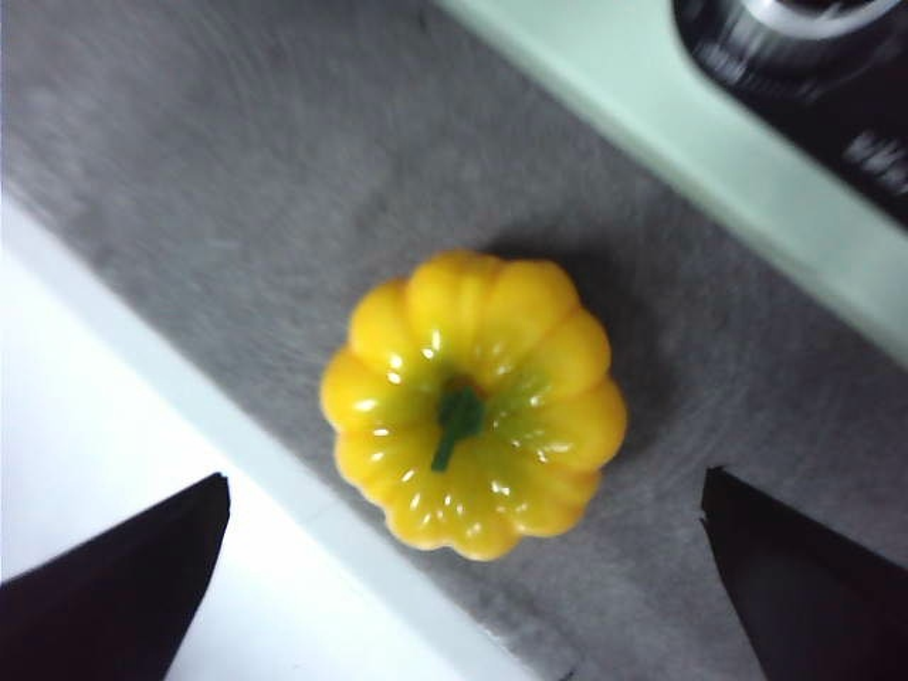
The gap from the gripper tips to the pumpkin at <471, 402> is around 1.7 inches.
